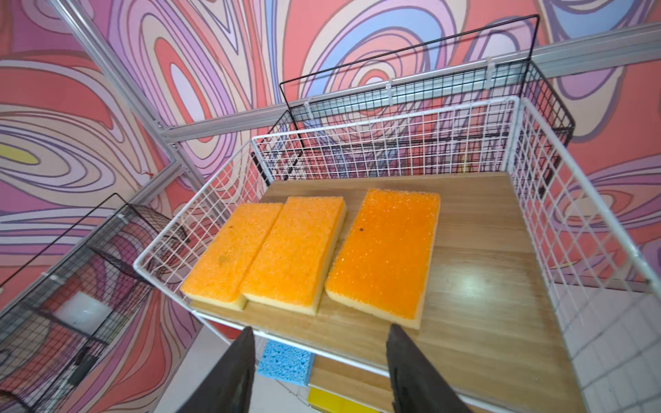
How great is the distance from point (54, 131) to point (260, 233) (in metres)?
0.567

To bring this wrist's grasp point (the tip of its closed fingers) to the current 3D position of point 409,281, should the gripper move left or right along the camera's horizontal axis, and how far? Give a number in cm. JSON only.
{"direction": "right", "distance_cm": 6.7}

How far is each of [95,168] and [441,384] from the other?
0.743 meters

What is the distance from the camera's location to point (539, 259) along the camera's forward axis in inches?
6.61

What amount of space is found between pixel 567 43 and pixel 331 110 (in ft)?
1.064

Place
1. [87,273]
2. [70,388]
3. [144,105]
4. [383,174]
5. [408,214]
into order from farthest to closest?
[144,105] → [87,273] → [70,388] → [383,174] → [408,214]

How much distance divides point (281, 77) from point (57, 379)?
0.677m

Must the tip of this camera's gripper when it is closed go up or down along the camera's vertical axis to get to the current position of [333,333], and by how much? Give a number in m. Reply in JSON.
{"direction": "down", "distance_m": 0.039}

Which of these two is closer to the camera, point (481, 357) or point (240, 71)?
point (481, 357)

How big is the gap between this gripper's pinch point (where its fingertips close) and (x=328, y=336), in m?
0.089

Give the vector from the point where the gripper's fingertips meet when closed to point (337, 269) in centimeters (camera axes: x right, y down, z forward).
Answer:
(1.8, -0.2, 9.6)

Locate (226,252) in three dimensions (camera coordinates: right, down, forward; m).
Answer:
(-0.096, 0.045, 0.243)

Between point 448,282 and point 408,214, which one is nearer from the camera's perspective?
point 448,282

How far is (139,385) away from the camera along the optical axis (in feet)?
2.045

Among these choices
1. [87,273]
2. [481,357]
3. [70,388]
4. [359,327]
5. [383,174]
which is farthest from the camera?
[87,273]

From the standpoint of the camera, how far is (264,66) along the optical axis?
18.42 inches

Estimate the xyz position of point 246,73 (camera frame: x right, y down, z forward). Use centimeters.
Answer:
(-15.0, -26.3, 48.9)

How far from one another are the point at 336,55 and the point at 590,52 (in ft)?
1.117

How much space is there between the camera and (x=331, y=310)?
7.36 inches

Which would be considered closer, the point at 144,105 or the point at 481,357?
the point at 481,357

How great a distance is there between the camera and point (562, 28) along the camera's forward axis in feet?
0.992

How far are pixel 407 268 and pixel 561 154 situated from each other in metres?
0.113

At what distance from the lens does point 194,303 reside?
0.766 ft

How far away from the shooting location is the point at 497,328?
0.479 ft

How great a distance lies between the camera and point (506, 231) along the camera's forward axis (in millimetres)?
188

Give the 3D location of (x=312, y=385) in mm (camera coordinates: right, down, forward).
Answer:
(-7, 218, 301)

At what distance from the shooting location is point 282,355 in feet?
1.069
